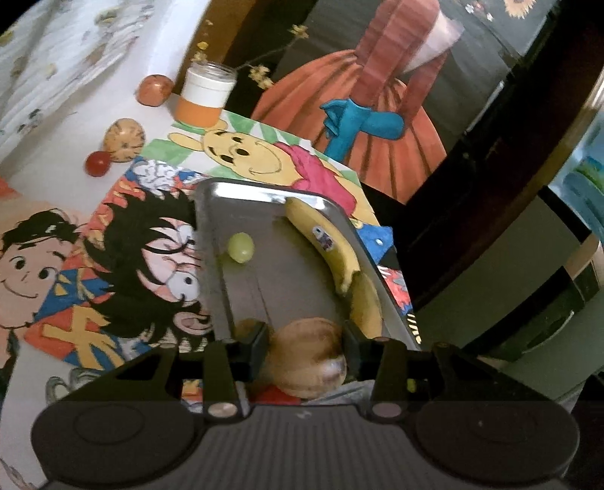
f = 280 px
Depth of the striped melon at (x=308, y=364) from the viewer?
13.7 cm
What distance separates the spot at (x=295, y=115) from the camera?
70.4 cm
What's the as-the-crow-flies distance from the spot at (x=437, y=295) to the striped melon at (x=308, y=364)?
85.3 cm
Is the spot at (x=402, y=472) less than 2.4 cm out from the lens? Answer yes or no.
No
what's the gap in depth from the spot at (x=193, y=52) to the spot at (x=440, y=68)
20.5 cm
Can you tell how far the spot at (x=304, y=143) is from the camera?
53.3 cm
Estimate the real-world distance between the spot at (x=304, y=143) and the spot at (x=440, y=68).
50.6 cm
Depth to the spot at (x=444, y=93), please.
64.8 cm
